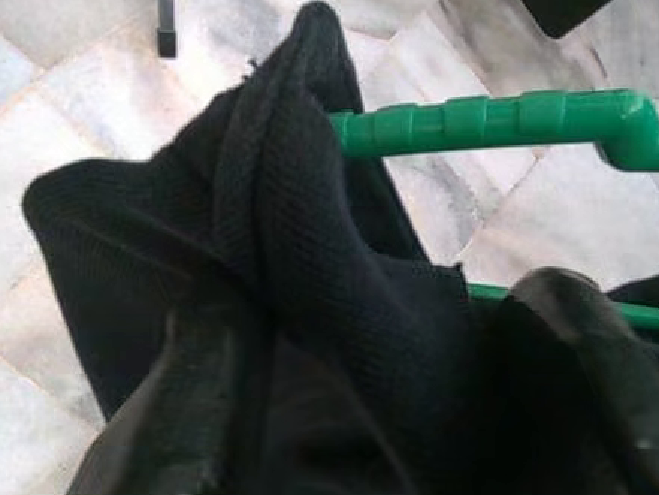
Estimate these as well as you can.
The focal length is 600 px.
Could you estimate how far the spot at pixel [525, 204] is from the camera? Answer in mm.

971 mm or so.

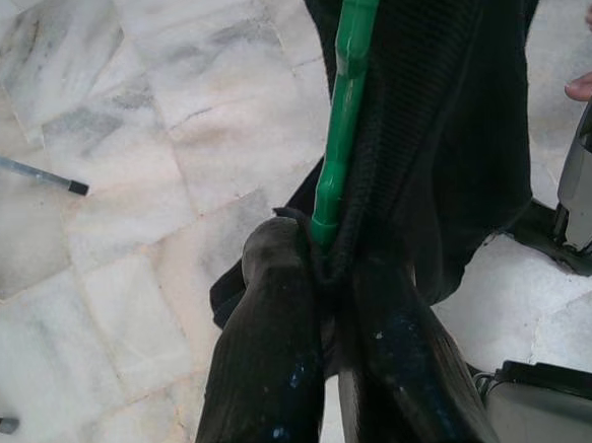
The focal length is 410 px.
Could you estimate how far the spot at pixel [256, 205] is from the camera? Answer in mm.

759 mm or so.

